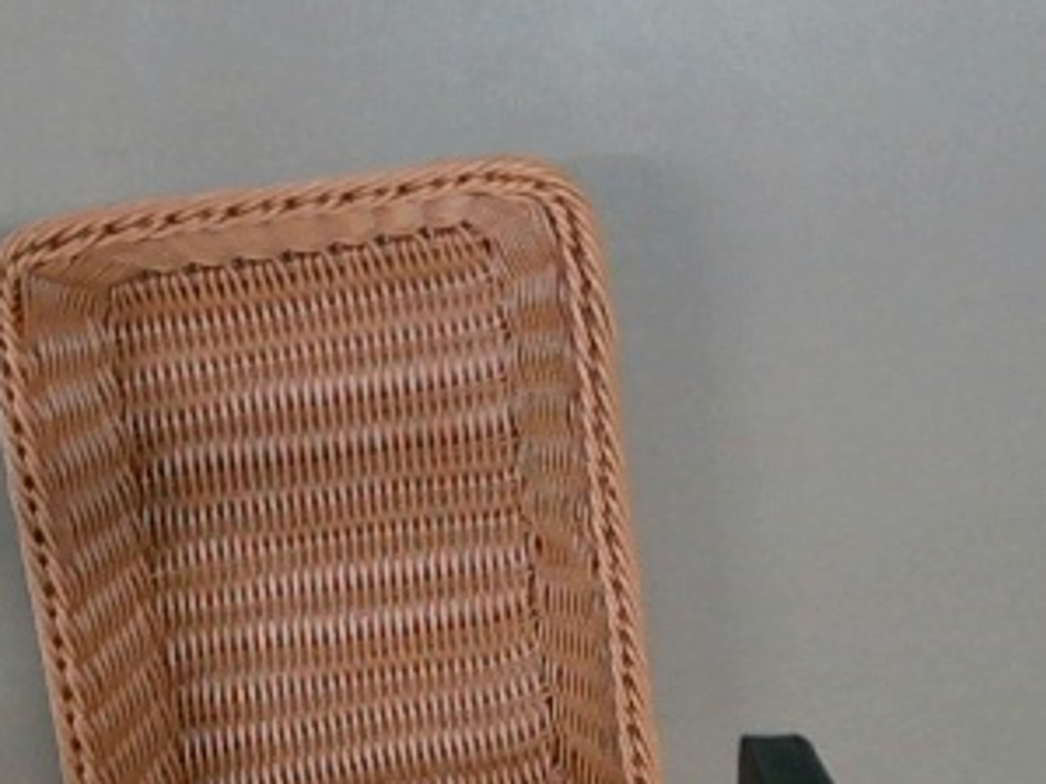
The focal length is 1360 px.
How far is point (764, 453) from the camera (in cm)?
60.0
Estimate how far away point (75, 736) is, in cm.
53.6
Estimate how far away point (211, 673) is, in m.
0.598
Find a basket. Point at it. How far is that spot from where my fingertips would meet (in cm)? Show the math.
Where the fingertips would meet: at (342, 764), depth ≈ 16.4 cm
Basket: at (61, 582), depth ≈ 53.6 cm
Forward = object depth - fingertip depth = 53.6 - 16.4 = 37.2 cm
Right of the fingertips ≈ -13.6 cm
Down from the fingertips ≈ 6.4 cm
Total distance = √(forward² + right² + down²) = √(37.2² + (-13.6)² + 6.4²) = 40.1 cm
